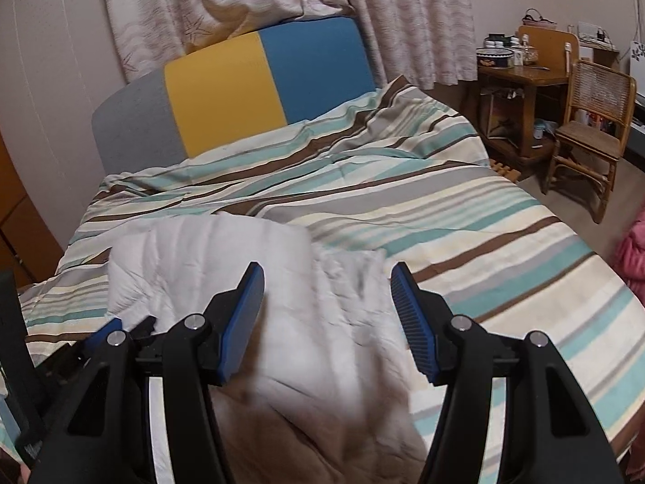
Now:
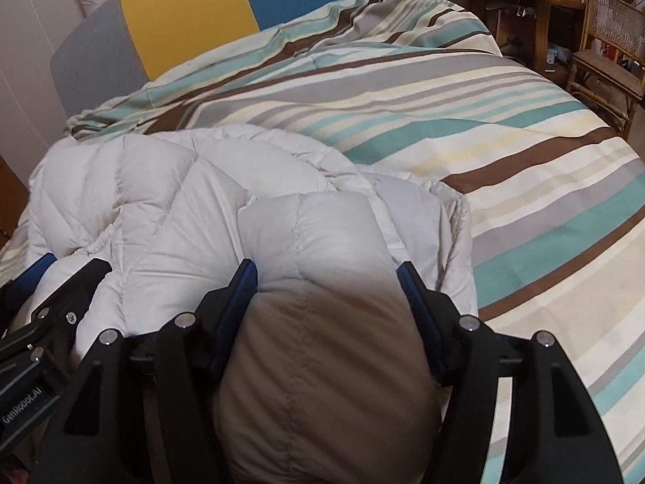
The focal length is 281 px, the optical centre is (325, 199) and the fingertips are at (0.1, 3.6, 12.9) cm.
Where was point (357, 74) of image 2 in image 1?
[375, 191]
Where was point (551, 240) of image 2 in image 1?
[489, 295]
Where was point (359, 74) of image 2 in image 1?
[377, 191]
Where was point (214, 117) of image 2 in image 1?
[278, 217]
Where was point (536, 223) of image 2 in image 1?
[479, 287]
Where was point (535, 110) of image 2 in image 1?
[494, 214]
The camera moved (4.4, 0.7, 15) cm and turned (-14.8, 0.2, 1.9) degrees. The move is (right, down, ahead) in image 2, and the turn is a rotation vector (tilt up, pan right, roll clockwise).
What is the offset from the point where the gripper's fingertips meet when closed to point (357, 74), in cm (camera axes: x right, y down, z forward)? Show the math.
Same point in image 1: (375, 191)
Lens distortion: too large to triangulate
Depth ~ 28.4 cm
Right of the camera ~ 3.4 cm
Down from the camera ~ -13.6 cm
From the fingertips = (right, down, depth) - fingertips = (3.4, -13.6, 28.4) - (0.1, 3.6, 12.9) = (3.3, -17.2, 15.5) cm
If I closed now, would that point be between the fingertips? no
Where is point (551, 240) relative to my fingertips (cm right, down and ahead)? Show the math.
Same point in image 1: (489, 295)
Lens distortion: too large to triangulate
Depth ~ 12.7 cm
Right of the camera ~ 13.7 cm
Down from the camera ~ 2.5 cm
From the fingertips = (right, down, depth) - fingertips = (13.7, 2.5, 12.7) - (0.1, 3.6, 12.9) = (13.6, -1.1, -0.2) cm
If I closed now, would that point be between the fingertips? no
